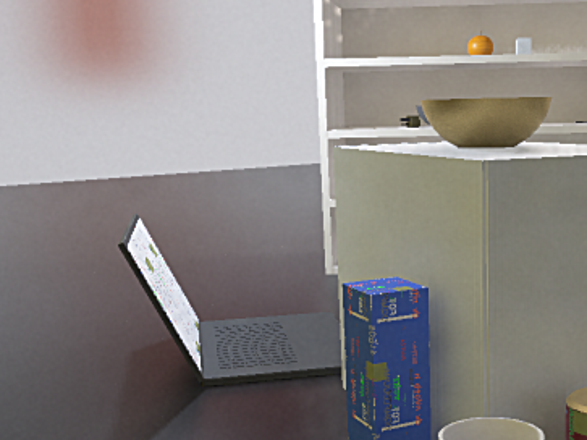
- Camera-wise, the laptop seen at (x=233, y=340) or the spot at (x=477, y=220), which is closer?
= spot at (x=477, y=220)
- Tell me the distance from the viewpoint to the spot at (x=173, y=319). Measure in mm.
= 1246
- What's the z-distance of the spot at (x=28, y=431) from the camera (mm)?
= 1091
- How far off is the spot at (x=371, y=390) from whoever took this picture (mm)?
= 852
